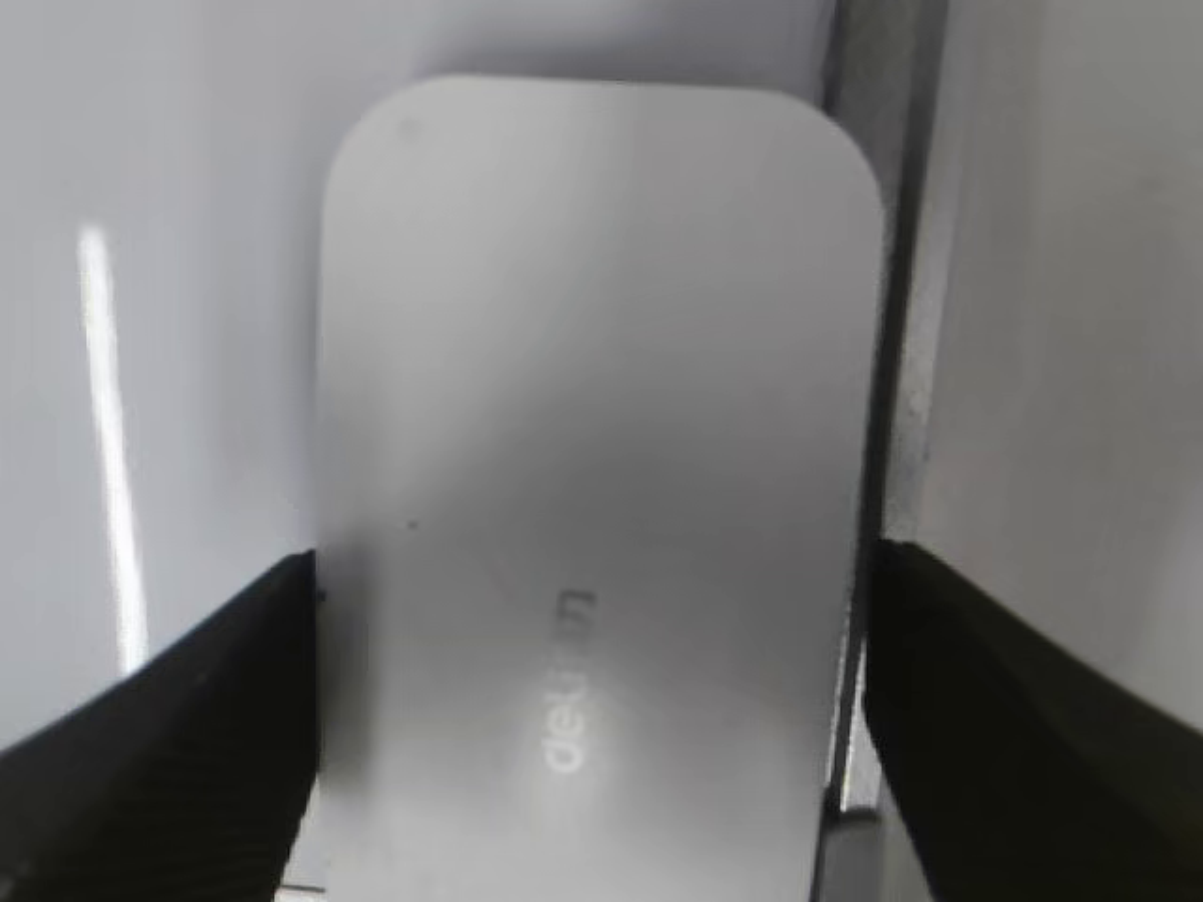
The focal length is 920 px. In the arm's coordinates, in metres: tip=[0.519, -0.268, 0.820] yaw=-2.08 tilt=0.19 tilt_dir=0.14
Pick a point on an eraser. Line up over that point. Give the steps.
Eraser: at (602, 376)
Where the gripper would land: (596, 610)
Error right in the picture ≈ 0.001 m
Error up in the picture ≈ 0.033 m
Picture right, in the arm's axes = (cos(yaw), sin(yaw)) = (cos(-2.08), sin(-2.08)) = (-0.487, -0.873)
Picture up, in the arm's axes = (-sin(yaw), cos(yaw)) = (0.873, -0.487)
Move = error right × picture right + error up × picture up = 0.001 × (-0.487, -0.873) + 0.033 × (0.873, -0.487) = (0.028, -0.017) m
Target = tip + move = (0.519, -0.268) + (0.028, -0.017) = (0.547, -0.285) m
Distance to move = √(0.028² + (-0.017)²) = 0.033 m
Lined up before the move (within 0.02 m)? 0.033 ≥ 0.02, so no
